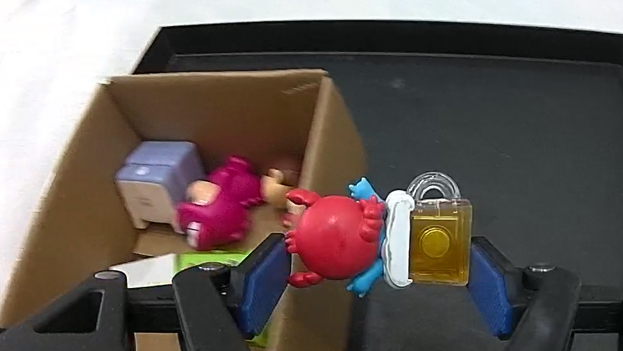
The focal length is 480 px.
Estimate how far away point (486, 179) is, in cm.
31.0
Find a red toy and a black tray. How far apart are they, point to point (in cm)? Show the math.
Red toy: at (334, 238), depth ≈ 12.9 cm
Black tray: at (544, 125), depth ≈ 33.2 cm
Difference in the image plane ≈ 13.6 cm
Depth difference = 33.2 - 12.9 = 20.3 cm
Total distance = √(difference in the image plane² + depth difference²) = √(13.6² + 20.3²) = 24.4 cm
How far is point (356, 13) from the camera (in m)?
0.440
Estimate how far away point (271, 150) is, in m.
0.290
